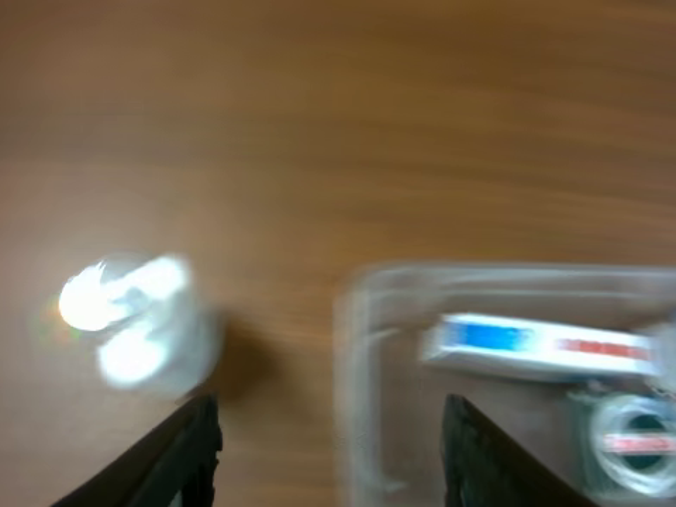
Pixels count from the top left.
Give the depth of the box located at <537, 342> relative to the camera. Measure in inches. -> 10.6 in
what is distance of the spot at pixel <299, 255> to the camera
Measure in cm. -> 33.4 cm
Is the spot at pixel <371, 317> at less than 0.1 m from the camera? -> no
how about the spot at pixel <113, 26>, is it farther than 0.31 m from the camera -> yes
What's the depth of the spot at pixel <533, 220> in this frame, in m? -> 0.358 m
